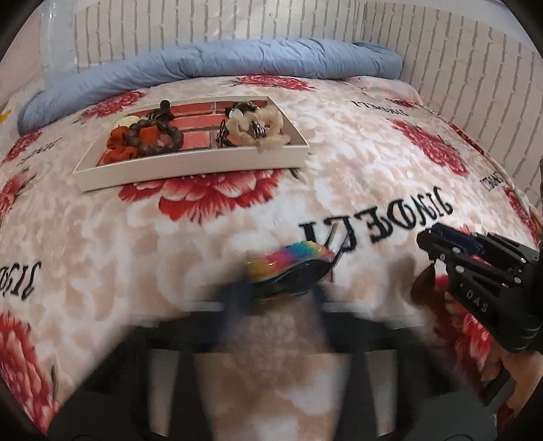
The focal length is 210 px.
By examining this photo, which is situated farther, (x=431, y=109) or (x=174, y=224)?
(x=431, y=109)

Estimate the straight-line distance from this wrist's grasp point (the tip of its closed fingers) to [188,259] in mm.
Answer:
82

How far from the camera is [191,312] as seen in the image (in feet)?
0.453

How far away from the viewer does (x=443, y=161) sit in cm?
38.2

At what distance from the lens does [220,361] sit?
0.114 m

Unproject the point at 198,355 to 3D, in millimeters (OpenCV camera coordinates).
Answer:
(-50, 96, 114)

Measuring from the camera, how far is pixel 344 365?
0.375 ft

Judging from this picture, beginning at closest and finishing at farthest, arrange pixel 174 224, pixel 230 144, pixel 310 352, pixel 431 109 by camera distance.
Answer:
pixel 310 352, pixel 174 224, pixel 230 144, pixel 431 109

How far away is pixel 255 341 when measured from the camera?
127mm

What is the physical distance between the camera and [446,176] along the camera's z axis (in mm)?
328

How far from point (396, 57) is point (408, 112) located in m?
0.437

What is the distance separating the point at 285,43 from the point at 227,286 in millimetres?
1015

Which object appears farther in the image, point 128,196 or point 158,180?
point 158,180

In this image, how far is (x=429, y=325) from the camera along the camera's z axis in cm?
13.0

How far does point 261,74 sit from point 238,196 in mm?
726

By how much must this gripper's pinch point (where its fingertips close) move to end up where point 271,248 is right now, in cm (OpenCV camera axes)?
(0.0, -0.5, 5.8)

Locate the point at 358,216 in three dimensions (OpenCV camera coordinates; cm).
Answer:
(10.0, 0.1, 22.7)

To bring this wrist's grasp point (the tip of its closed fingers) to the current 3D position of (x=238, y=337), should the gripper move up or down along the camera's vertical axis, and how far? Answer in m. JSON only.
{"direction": "down", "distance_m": 0.051}

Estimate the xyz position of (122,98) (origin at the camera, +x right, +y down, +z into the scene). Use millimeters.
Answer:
(-518, -408, 503)

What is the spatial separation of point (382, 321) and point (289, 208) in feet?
0.485

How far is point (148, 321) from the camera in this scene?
12.6cm

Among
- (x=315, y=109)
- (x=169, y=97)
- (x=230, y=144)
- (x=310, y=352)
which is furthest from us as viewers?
(x=169, y=97)

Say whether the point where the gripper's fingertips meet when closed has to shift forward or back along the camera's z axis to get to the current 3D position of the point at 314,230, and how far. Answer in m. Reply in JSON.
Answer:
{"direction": "forward", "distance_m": 0.077}

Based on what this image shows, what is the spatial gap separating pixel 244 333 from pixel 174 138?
0.277 m

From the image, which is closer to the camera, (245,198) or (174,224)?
(174,224)

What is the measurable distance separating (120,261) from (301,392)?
0.186 meters

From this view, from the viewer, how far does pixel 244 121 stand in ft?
0.676
